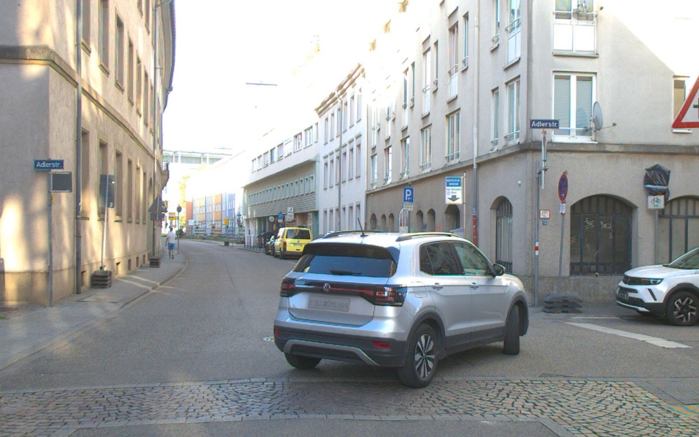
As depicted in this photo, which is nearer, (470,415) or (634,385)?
(470,415)

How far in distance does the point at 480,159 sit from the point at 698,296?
7.68 metres

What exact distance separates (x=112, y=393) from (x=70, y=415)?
89cm

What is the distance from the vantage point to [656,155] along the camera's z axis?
716 inches

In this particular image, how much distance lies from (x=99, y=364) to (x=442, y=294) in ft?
14.4

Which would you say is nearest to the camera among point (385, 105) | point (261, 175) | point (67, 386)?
point (67, 386)

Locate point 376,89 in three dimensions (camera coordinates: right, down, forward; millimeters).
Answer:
(1303, -5950, 37208)

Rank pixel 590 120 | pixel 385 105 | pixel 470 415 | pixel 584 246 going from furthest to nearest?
pixel 385 105 → pixel 584 246 → pixel 590 120 → pixel 470 415

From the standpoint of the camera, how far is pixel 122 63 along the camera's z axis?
26.6 m

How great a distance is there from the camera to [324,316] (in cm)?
802

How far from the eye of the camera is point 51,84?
55.0 feet

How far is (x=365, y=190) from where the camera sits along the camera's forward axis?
3975 centimetres

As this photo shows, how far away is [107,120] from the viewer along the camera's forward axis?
2337 centimetres

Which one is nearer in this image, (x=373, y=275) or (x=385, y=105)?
(x=373, y=275)

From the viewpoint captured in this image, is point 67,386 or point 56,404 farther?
point 67,386

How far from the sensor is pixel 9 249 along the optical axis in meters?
16.5

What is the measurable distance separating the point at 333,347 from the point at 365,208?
3209 centimetres

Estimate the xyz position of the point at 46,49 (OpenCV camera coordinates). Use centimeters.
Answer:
(-649, -344, 1664)

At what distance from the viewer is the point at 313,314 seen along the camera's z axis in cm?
810

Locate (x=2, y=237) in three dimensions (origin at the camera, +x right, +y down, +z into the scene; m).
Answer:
(-7.36, 0.40, 16.40)

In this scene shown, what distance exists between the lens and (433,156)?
87.2ft

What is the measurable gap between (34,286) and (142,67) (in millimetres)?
17767

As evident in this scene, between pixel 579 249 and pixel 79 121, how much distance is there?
46.4ft
